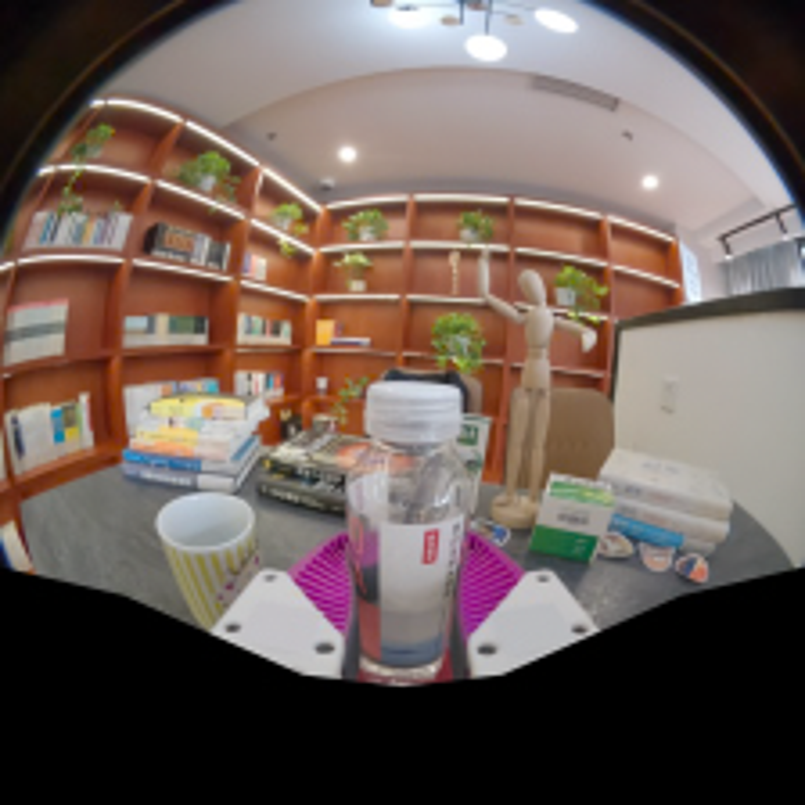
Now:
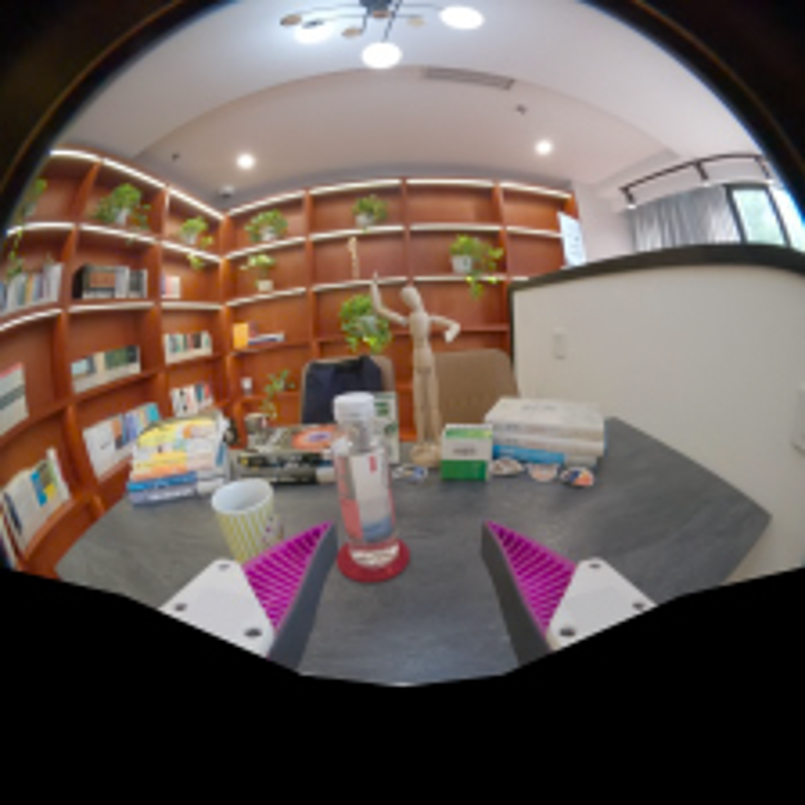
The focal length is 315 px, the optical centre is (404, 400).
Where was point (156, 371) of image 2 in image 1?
[223, 348]
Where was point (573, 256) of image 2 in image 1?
[692, 295]
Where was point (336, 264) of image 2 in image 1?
[434, 276]
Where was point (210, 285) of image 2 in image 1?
[299, 276]
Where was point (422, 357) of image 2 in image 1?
[536, 372]
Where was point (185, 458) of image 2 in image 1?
[195, 440]
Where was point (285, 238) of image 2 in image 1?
[384, 241]
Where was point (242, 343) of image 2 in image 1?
[325, 341]
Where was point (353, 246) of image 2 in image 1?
[455, 260]
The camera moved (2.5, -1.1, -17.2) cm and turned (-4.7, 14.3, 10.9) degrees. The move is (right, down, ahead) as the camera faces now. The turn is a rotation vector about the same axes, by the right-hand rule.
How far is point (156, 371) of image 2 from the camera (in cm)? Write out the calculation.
Match in image 1: (223, 348)
Lens distortion: too large to triangulate
Depth by eye ≈ 146.3 cm
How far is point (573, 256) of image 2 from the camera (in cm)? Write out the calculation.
Match in image 1: (692, 295)
Lens distortion: too large to triangulate
Depth by eye ≈ 89.0 cm
